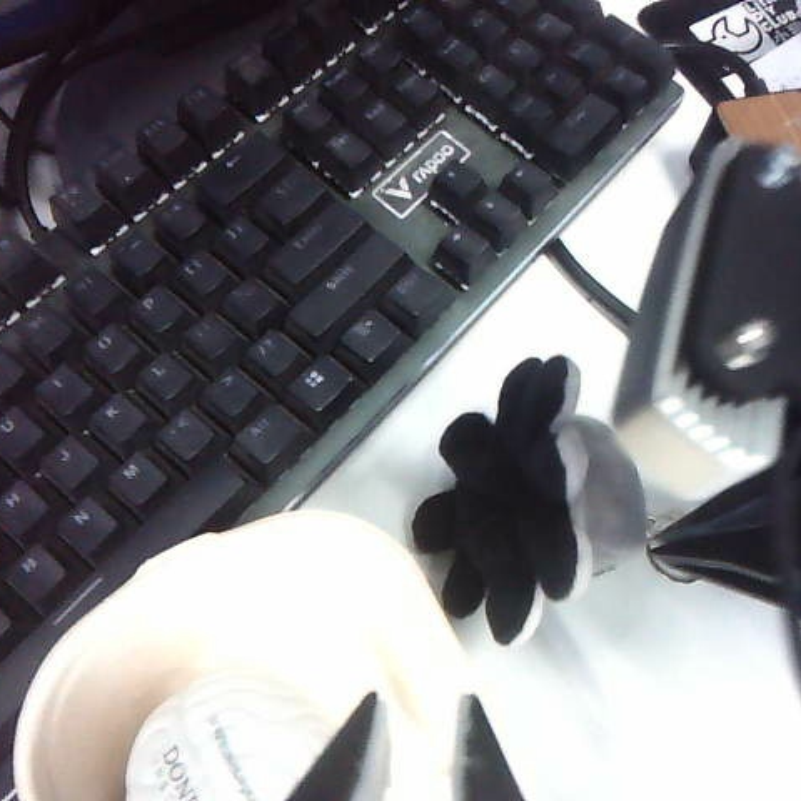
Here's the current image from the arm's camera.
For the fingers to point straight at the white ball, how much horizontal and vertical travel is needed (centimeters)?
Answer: 6 cm left and 10 cm down, then it's aligned.
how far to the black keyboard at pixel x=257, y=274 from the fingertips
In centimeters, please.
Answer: Around 20 cm, I'd say.
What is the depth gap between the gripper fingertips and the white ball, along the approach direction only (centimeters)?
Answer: Approx. 7 cm.
